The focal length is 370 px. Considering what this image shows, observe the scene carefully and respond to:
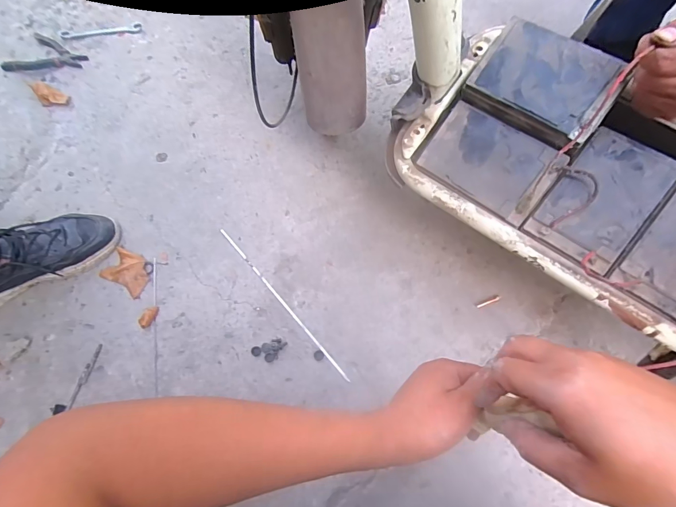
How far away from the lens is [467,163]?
0.46m

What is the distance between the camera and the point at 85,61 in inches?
33.19

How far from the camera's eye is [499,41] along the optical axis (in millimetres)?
433

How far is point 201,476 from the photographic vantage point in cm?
23.0

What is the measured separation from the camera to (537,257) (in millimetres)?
424

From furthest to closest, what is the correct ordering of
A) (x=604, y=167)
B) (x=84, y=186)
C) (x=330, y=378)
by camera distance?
(x=84, y=186)
(x=330, y=378)
(x=604, y=167)

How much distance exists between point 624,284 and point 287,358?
0.45m

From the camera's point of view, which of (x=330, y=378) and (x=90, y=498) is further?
(x=330, y=378)

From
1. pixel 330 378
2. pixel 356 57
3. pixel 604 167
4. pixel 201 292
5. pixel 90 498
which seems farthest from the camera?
pixel 201 292

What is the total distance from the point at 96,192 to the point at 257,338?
0.44m

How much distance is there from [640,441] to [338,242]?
0.51 meters

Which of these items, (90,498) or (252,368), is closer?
(90,498)

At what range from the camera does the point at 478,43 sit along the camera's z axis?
47.7 cm

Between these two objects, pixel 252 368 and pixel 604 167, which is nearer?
pixel 604 167

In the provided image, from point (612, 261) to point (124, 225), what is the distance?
76.4cm

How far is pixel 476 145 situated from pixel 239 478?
42.0 cm

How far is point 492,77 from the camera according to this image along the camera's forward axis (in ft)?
1.40

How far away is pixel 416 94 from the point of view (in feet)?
1.54

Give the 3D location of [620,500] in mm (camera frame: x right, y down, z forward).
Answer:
(140, 122, 183)

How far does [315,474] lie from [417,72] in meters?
0.43

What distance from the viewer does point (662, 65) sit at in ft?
1.12

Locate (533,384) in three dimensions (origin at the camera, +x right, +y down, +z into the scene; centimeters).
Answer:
(11.4, 7.6, 21.5)

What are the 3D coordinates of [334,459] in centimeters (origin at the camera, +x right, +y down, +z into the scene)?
(-0.3, 15.1, 27.1)
